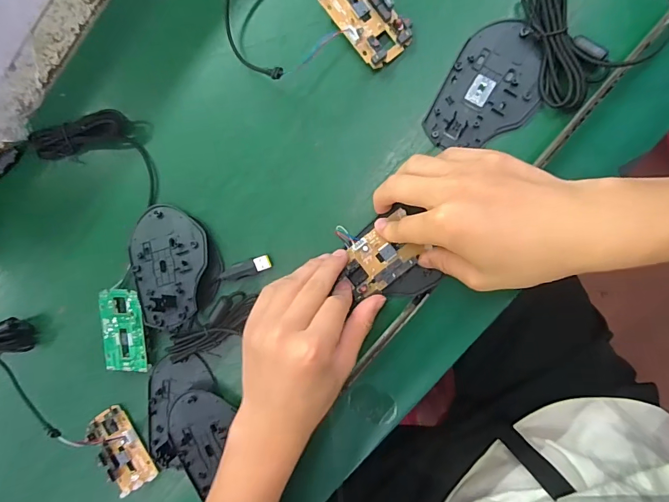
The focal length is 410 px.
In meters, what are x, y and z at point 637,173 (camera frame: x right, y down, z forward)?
(0.686, -0.176, 0.918)

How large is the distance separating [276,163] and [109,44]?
0.704 feet

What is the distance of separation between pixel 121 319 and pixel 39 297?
0.116 metres

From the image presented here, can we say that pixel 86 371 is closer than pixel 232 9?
No

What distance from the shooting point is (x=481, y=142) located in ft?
1.075

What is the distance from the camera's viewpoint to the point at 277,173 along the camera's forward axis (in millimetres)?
364

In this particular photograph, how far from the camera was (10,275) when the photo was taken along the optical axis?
43.0cm

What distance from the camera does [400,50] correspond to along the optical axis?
339 mm

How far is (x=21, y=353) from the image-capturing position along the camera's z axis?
41.9cm

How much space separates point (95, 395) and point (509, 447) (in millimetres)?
445

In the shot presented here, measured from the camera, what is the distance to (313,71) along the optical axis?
356mm

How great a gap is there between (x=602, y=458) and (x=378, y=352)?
0.275 metres

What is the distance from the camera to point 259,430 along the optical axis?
0.996 ft

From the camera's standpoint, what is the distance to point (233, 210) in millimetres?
372

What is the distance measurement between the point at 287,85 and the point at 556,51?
0.217 metres

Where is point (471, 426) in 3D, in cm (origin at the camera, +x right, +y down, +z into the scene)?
(17.0, 21.7, 50.2)

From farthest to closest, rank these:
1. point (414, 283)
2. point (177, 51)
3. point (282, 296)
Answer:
1. point (177, 51)
2. point (414, 283)
3. point (282, 296)

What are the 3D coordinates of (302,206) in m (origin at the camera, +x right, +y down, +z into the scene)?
(-0.028, -0.040, 0.361)

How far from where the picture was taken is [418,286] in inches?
13.50

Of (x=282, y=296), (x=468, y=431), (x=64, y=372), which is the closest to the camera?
(x=282, y=296)

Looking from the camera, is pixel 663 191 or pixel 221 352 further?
pixel 221 352

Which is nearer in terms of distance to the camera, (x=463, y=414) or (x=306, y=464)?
(x=306, y=464)

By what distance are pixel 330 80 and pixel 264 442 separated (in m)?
0.300
